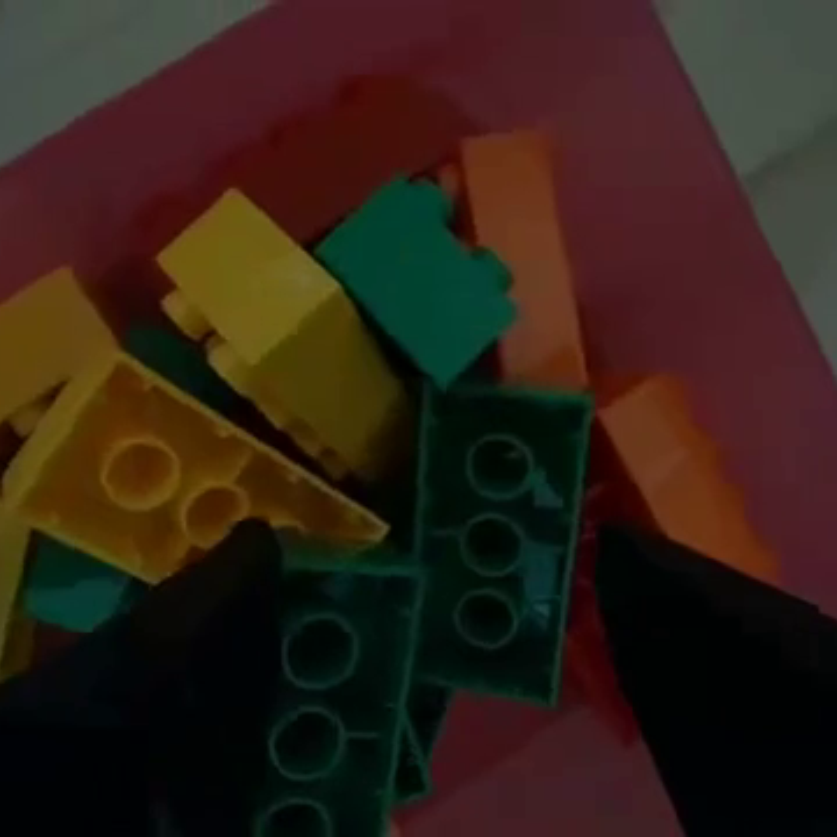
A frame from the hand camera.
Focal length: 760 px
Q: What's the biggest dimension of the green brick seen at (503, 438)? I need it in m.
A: 0.056 m
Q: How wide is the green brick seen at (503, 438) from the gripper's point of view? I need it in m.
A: 0.029 m
